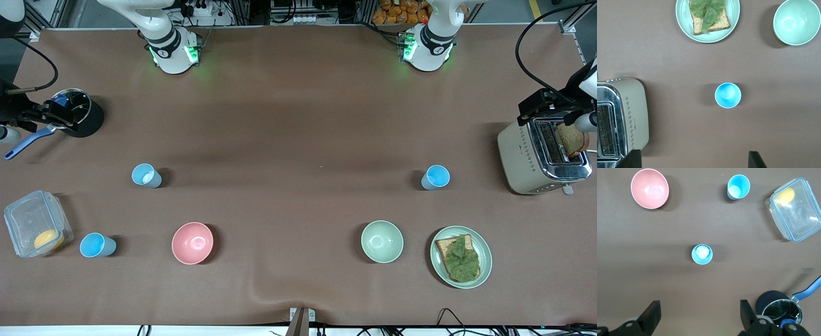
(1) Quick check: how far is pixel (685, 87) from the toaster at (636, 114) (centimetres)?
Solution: ~18.0 cm
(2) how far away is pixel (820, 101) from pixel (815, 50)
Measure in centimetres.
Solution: 17.1 cm
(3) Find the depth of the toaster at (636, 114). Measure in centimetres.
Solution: Approximately 53.0 cm.
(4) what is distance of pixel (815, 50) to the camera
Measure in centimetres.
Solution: Roughly 59.3 cm.
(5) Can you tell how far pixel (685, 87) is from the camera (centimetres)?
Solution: It's about 62.2 cm away.
